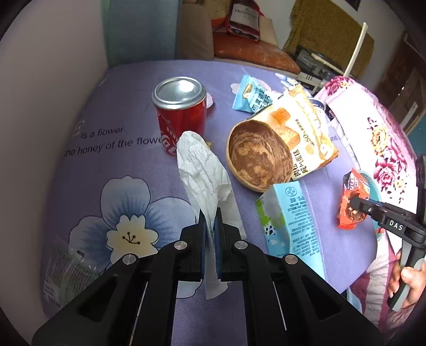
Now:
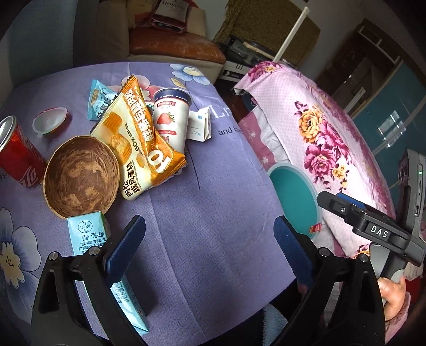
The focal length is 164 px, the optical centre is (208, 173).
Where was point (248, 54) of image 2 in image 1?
[315, 65]
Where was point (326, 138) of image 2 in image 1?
[391, 152]
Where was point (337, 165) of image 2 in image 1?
[398, 177]
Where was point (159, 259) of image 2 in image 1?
hidden
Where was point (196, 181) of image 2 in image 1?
[326, 173]
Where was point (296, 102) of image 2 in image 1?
[368, 118]
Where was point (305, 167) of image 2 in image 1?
[374, 177]
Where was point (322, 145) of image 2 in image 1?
[388, 158]
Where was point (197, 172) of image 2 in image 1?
[325, 166]
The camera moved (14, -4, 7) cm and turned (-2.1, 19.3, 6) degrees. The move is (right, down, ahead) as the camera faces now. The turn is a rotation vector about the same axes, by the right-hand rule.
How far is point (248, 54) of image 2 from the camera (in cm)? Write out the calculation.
Match in image 1: (315, 65)
Lens distortion: too large to triangulate
Depth ≈ 121.0 cm
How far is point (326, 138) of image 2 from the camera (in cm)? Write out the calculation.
Match in image 1: (391, 152)
Lens distortion: too large to triangulate
Depth ≈ 45.0 cm
